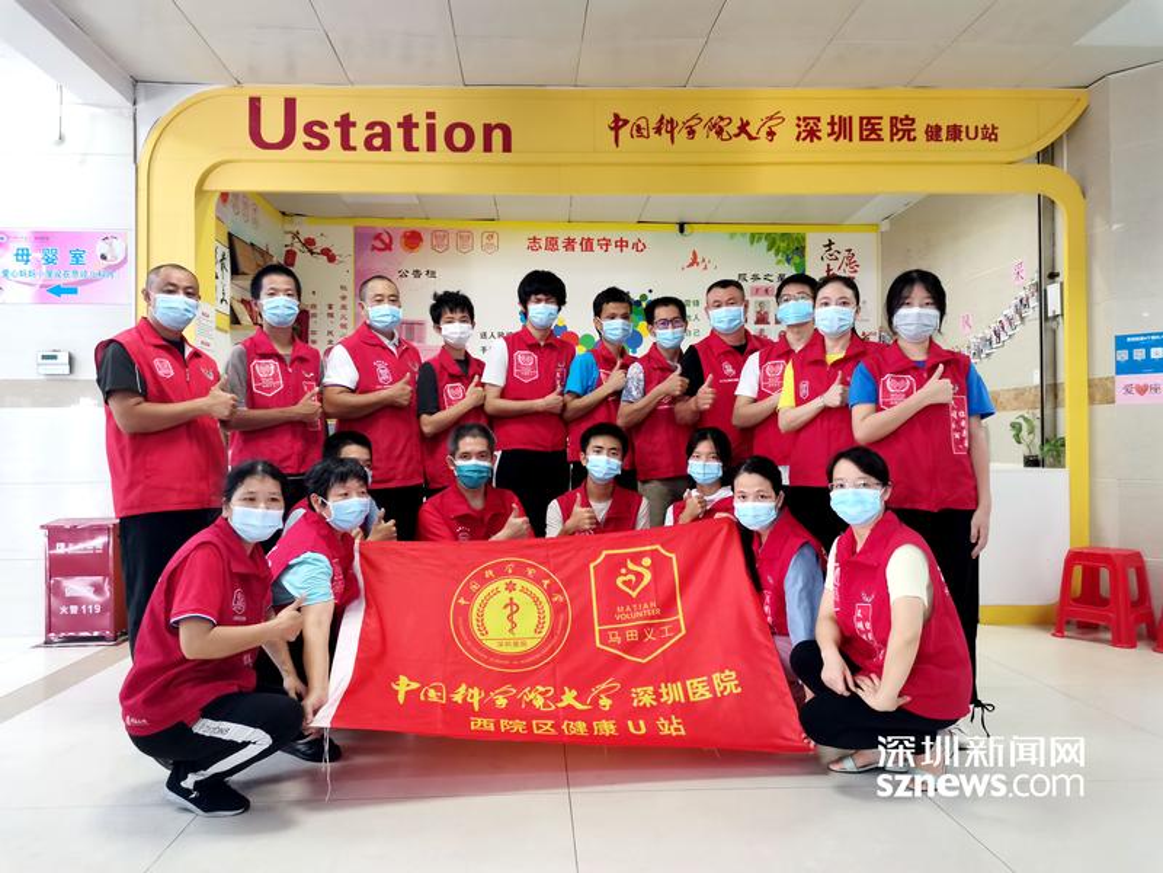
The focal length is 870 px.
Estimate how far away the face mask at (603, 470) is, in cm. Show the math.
Opposite edges: (584, 465), (622, 465)
True span: about 15.2 cm
Span in the image = 622 - 584 = 38 px
Distance from the camera = focal length * true span / span in the image = 870 * 15.2 / 38 = 348.0 cm
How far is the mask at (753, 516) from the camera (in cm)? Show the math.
Opposite edges: (734, 514), (778, 514)
True span: about 14.6 cm
Span in the image = 778 - 734 = 44 px
Distance from the camera = focal length * true span / span in the image = 870 * 14.6 / 44 = 288.7 cm
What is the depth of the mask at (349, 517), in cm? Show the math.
Opposite edges: (327, 509), (373, 509)
True span: about 14.7 cm
Span in the image = 373 - 327 = 46 px
Distance from the camera = focal length * true span / span in the image = 870 * 14.7 / 46 = 278.0 cm
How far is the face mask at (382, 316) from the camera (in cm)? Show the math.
Opposite edges: (367, 318), (402, 318)
True span: about 13.8 cm
Span in the image = 402 - 367 = 35 px
Distance from the camera = focal length * true span / span in the image = 870 * 13.8 / 35 = 343.0 cm
